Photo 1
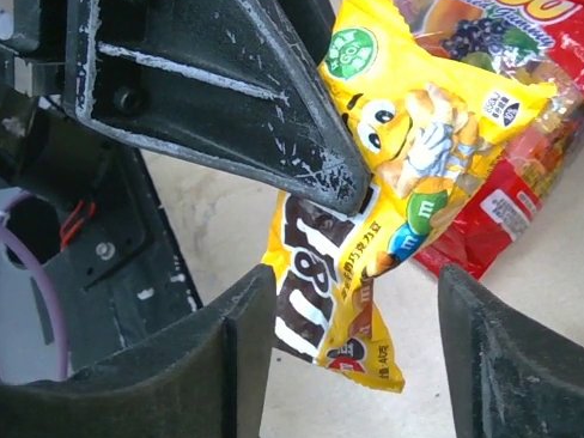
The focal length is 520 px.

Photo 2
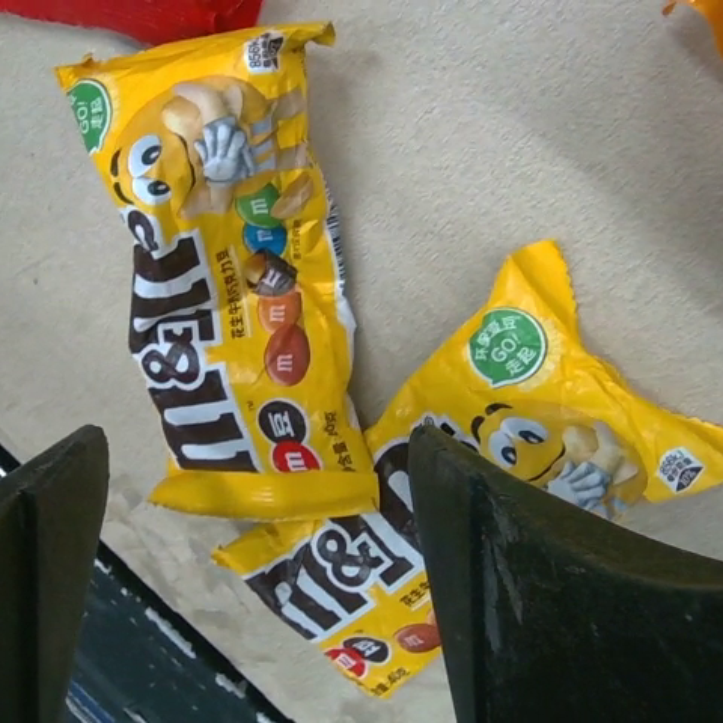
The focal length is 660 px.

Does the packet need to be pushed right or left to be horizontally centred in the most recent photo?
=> right
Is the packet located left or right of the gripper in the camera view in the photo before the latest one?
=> right
